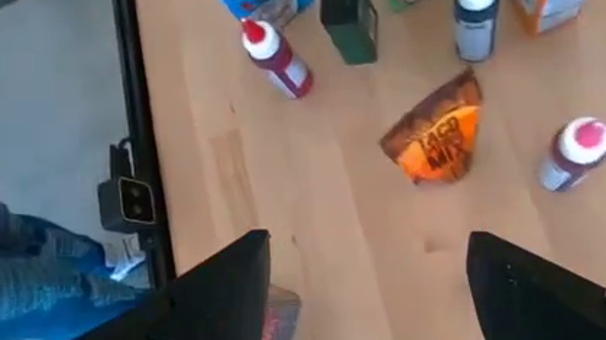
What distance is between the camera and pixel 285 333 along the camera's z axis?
0.392m

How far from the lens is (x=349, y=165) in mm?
431

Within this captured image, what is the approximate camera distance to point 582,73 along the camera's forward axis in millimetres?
382

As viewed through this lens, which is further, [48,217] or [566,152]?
[48,217]

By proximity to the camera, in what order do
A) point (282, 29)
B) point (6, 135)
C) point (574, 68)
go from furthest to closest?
1. point (6, 135)
2. point (282, 29)
3. point (574, 68)

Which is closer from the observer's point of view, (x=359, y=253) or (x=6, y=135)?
(x=359, y=253)

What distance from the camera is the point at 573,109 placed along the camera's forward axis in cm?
37.8

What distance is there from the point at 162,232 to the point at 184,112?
128mm

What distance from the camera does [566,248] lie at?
35.6 centimetres

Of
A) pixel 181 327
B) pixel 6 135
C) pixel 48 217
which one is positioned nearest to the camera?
pixel 181 327

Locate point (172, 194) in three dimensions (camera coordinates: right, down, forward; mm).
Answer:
(-132, 25, 487)

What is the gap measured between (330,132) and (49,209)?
1.482 meters

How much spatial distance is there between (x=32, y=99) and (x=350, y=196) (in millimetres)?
1717

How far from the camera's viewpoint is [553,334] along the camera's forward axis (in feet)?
0.230

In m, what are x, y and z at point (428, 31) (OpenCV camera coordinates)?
(0.119, -0.131, 0.436)

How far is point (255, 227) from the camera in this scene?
1.469 feet

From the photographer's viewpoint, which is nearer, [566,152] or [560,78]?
[566,152]

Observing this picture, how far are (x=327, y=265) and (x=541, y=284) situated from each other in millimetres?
348

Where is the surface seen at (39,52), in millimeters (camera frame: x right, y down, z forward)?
(-985, -440, 1809)

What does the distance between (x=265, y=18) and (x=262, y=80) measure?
61 millimetres

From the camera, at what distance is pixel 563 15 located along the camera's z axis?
1.231 feet

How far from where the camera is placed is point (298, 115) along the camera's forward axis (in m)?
0.460

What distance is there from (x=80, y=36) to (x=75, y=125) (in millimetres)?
345
